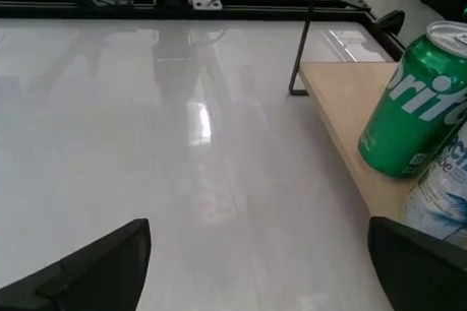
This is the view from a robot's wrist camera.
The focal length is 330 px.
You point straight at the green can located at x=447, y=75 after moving 143 mm to the right and 44 mm up.
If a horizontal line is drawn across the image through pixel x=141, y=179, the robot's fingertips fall below it.
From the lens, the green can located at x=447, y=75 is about 229 mm away.
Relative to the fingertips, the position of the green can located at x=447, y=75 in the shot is higher.
